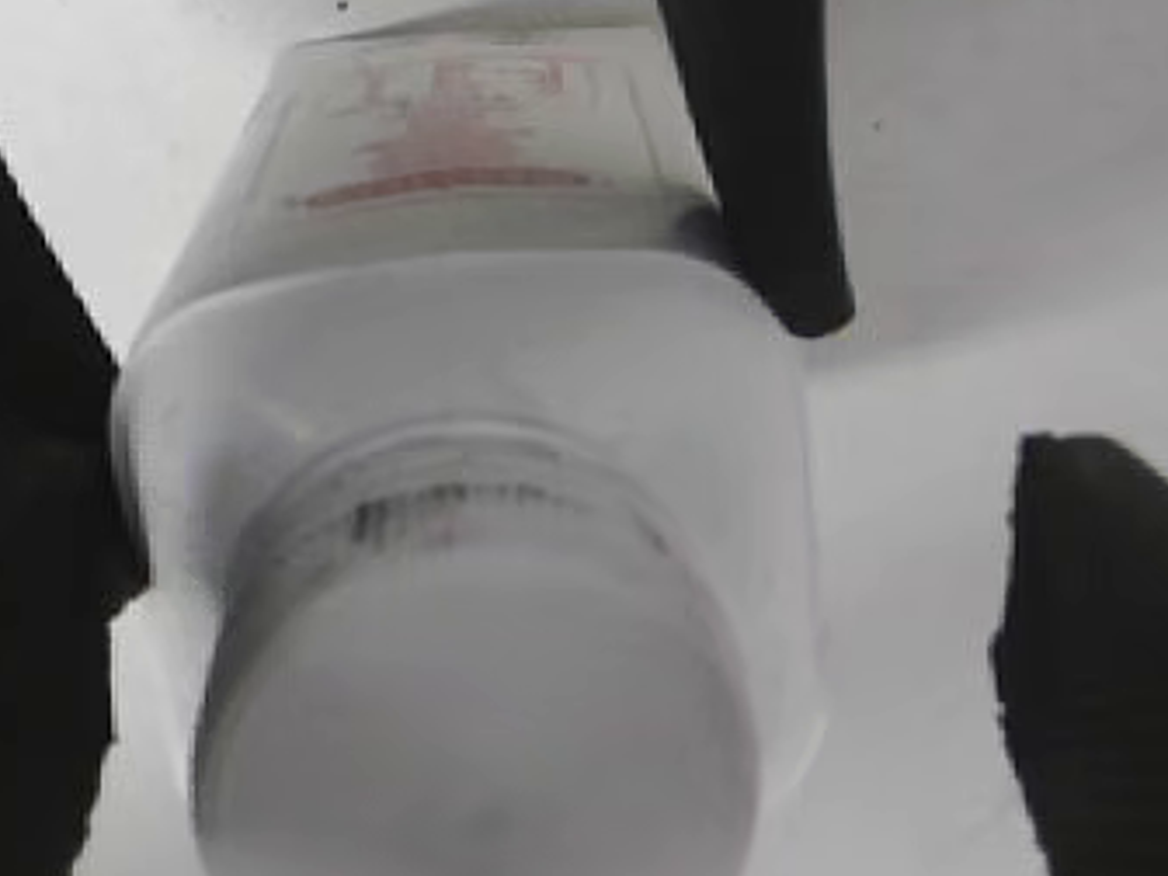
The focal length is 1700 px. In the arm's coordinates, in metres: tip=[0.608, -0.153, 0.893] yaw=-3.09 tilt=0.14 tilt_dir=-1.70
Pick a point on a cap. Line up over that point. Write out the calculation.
Cap: at (471, 790)
Going straight down, the gripper lands at: (564, 579)
Error right in the picture ≈ -0.007 m
Error up in the picture ≈ -0.009 m
Picture right, in the arm's axes = (cos(yaw), sin(yaw)) = (cos(-3.09), sin(-3.09)) = (-0.999, -0.052)
Picture up, in the arm's axes = (-sin(yaw), cos(yaw)) = (0.052, -0.999)
Move = error right × picture right + error up × picture up = -0.007 × (-0.999, -0.052) + (-0.009) × (0.052, -0.999) = (0.007, 0.009) m
Target = tip + move = (0.608, -0.153) + (0.007, 0.009) = (0.615, -0.144) m
Length of the move = √(0.007² + 0.009²) = 0.011 m
Lined up to begin with (within 0.02 m)? 0.011 < 0.02, so yes
